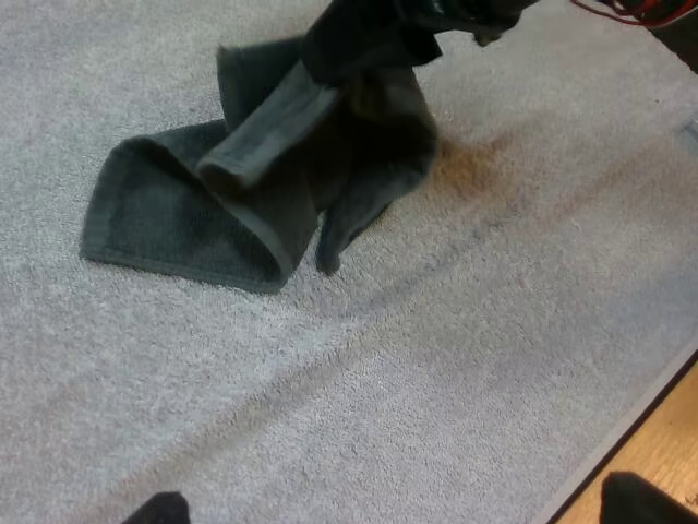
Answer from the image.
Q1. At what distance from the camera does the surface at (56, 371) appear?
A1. About 32.4 cm from the camera.

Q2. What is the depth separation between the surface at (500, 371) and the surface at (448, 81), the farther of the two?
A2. By about 10.1 cm.

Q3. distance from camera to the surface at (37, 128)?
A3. Close to 38.7 cm.

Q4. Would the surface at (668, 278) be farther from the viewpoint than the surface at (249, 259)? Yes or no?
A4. yes

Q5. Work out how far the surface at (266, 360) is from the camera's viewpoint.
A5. 35.3 cm, roughly.

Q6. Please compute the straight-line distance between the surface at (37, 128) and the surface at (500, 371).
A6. My estimate is 30.2 cm.

